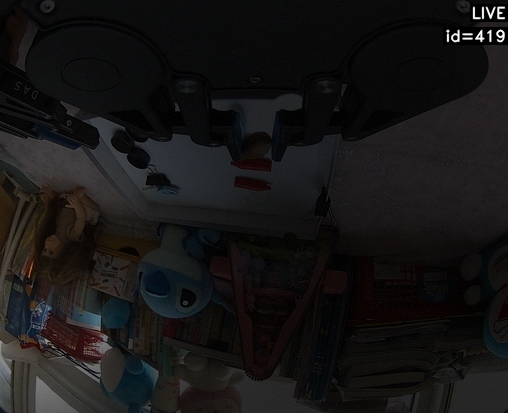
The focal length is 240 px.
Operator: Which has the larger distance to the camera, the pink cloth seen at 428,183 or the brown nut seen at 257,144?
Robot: the pink cloth
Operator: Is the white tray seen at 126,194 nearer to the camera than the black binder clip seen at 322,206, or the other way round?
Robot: the black binder clip
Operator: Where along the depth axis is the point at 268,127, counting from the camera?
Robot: 21.7 cm
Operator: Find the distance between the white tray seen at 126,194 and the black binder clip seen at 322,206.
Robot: 29.9 cm
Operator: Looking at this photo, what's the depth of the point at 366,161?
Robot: 22.6 cm
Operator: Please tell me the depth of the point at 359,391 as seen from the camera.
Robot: 28.6 cm
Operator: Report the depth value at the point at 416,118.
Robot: 16.5 cm
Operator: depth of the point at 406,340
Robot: 31.5 cm
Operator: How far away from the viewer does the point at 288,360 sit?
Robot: 37.5 cm
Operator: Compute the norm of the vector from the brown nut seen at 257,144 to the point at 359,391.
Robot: 41.3 cm
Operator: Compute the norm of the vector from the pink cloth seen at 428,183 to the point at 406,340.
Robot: 28.5 cm
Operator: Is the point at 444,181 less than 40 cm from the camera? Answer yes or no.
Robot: yes
